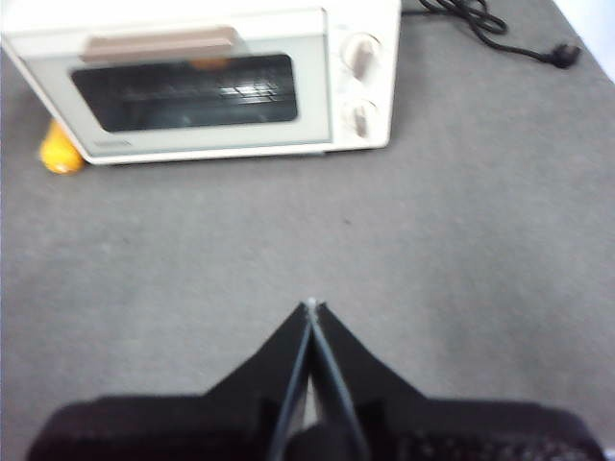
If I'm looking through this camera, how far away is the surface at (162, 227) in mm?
491 mm
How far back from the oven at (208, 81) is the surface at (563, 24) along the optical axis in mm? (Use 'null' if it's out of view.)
227 mm
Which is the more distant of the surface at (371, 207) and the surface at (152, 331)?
the surface at (371, 207)
